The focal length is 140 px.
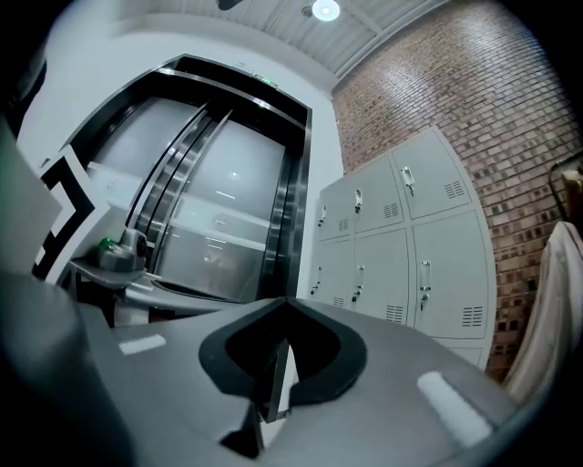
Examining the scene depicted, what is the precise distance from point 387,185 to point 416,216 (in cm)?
23.0

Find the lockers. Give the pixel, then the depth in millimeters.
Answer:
(401, 245), 479 millimeters

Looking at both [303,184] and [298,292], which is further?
[303,184]

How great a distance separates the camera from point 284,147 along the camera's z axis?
1.372 m

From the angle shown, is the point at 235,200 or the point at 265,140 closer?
the point at 235,200

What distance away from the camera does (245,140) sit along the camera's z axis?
1.140 metres

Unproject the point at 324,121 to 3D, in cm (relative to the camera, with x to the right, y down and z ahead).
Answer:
(49.5, -160.7, 167.7)

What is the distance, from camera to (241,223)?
37.98 inches

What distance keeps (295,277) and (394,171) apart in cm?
82.3

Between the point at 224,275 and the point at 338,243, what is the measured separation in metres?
0.745

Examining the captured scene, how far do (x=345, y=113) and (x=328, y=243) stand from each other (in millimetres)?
2284

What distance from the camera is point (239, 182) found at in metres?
1.021

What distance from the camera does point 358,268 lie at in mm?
625

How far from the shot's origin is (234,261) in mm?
878

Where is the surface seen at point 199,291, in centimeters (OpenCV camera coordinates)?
(-56.7, 37.1, 71.7)

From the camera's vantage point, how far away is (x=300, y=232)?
0.936 m

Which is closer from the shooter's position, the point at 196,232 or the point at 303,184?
the point at 196,232

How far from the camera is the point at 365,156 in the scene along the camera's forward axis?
49.87 inches
